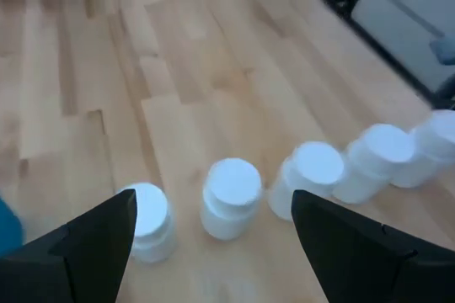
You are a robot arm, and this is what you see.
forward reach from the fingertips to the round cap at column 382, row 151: 99 millimetres.
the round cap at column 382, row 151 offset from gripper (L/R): 136 millimetres to the right.
